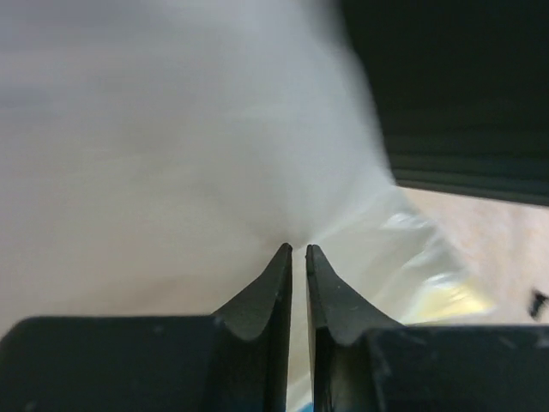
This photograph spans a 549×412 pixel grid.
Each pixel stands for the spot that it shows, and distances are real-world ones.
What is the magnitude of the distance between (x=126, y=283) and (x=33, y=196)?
66 millimetres

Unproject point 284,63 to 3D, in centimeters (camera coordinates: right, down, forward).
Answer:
(0.7, -9.8, 25.3)

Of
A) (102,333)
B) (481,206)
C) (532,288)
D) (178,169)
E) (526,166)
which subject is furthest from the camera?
(532,288)

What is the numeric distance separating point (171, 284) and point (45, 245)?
69 millimetres

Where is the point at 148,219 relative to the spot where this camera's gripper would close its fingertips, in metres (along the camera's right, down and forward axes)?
(-0.083, -0.012, 0.073)

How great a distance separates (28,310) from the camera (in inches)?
7.58

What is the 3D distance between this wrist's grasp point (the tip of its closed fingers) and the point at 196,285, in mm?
108

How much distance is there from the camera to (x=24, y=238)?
0.19 metres

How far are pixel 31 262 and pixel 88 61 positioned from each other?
107 mm

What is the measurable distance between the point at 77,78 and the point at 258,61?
108 mm

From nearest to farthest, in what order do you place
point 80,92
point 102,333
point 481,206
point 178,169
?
point 102,333 < point 80,92 < point 178,169 < point 481,206

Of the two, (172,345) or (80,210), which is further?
(80,210)

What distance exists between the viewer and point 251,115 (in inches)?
9.87

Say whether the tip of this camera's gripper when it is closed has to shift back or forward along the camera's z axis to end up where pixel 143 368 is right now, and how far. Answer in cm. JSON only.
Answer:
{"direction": "back", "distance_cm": 11.4}

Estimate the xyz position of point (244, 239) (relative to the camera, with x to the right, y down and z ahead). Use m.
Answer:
(-0.020, 0.023, 0.253)

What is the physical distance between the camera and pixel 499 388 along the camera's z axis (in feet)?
0.09

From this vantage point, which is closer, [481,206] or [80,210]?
[80,210]

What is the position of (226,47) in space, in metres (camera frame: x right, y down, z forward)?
(-0.030, -0.100, 0.236)

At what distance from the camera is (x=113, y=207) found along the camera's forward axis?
213mm

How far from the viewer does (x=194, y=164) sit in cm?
23.6

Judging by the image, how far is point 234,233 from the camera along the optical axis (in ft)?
0.82

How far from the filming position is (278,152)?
0.858 ft

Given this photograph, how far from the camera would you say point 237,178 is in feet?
0.82

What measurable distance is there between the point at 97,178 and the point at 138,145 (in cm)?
2.9

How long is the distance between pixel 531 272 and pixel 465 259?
0.624ft

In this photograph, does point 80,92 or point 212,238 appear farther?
point 212,238

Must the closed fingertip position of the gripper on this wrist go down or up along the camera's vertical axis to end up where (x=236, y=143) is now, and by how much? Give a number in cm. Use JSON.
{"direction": "up", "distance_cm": 6.1}
